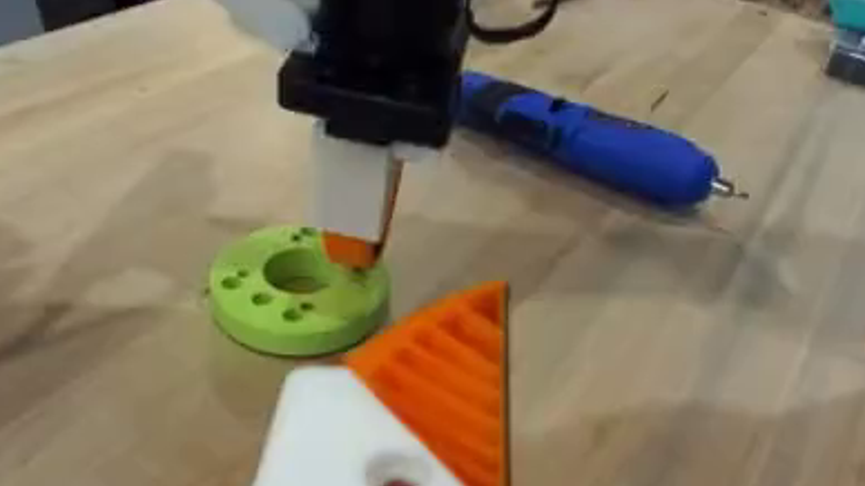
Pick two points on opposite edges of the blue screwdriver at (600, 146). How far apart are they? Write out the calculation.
Physical span ≈ 4.1 cm
Edges: (590, 177), (610, 118)
Apparent span = sqrt((610 - 590)^2 + (177 - 118)^2) = 62 px
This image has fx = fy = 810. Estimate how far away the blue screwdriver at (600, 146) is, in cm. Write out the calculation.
Depth = focal length * physical span / apparent span = 810 * 4.1 / 62 = 53.6 cm
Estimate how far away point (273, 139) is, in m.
0.55
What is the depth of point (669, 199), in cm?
52.8
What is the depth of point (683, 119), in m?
0.66
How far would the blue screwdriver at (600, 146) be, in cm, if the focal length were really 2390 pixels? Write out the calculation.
Depth = focal length * physical span / apparent span = 2390 * 4.1 / 62 = 158.0 cm
